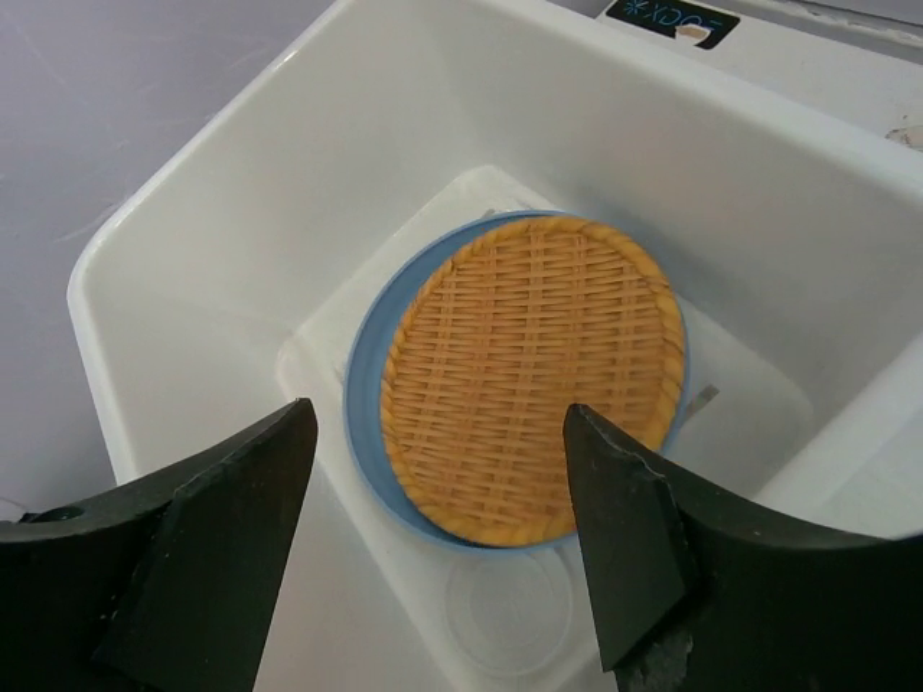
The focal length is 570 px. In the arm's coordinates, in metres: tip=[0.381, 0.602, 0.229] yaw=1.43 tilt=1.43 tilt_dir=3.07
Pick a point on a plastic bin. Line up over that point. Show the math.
Plastic bin: pixel (411, 118)
Spot straight below the gripper: (573, 532)
Offset right in the picture ≈ -0.072 m
Offset up in the picture ≈ 0.263 m
Picture right, in the arm's axes = (cos(yaw), sin(yaw)) = (cos(1.43), sin(1.43)) = (0.140, 0.990)
Picture up, in the arm's axes = (-sin(yaw), cos(yaw)) = (-0.990, 0.140)
Move = offset right × picture right + offset up × picture up = -0.072 × (0.140, 0.990) + 0.263 × (-0.990, 0.140) = (-0.270, -0.034) m
New position = tip + move = (0.381, 0.602) + (-0.270, -0.034) = (0.111, 0.568) m
Length of the move = √((-0.270)² + (-0.034)²) = 0.272 m
Lined up before moving (within 0.02 m)? 0.272 ≥ 0.02, so no
